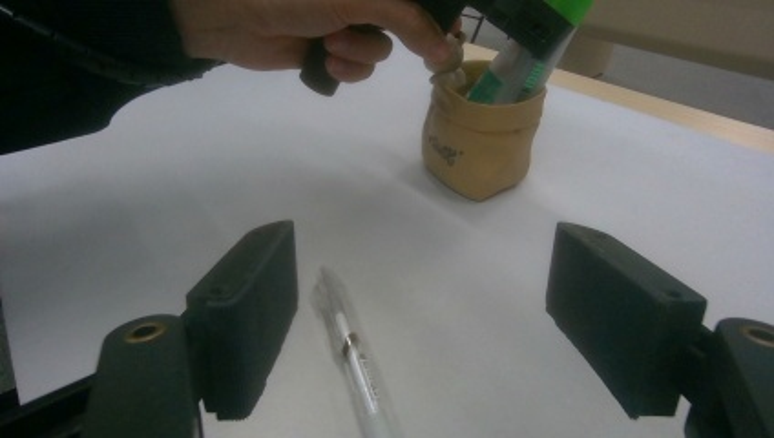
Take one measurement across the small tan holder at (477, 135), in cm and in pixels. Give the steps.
Real span ≈ 7.4 cm
Edge pixels: (427, 118), (530, 142)
Span in the image = √((530 - 427)² + (142 - 118)²) = 106 px
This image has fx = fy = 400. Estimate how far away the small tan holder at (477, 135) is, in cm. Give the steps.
Distance = focal length × real span / span in the image = 400 × 7.4 / 106 = 27.9 cm
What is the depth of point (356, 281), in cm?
24.0
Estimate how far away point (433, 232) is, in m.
0.271
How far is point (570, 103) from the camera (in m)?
0.406
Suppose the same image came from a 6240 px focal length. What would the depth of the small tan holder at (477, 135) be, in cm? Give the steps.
Distance = focal length × real span / span in the image = 6240 × 7.4 / 106 = 435.6 cm
